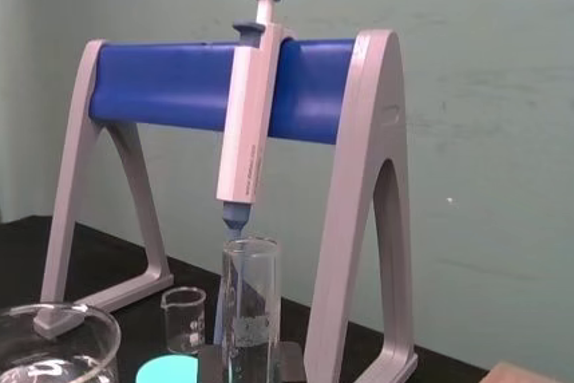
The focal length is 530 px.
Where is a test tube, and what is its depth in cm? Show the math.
Location: (253, 276)
Endpoints: (224, 353), (277, 352)
Size in pixels = √((277 - 224)² + (353 - 352)²) = 53 px
Actual size ≈ 1.5 cm
Depth = focal length × actual size / size in pixels = 530 × 1.5 / 53 = 15.0 cm
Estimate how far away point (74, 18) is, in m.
1.208
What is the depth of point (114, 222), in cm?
126.0
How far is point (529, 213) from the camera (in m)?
0.641
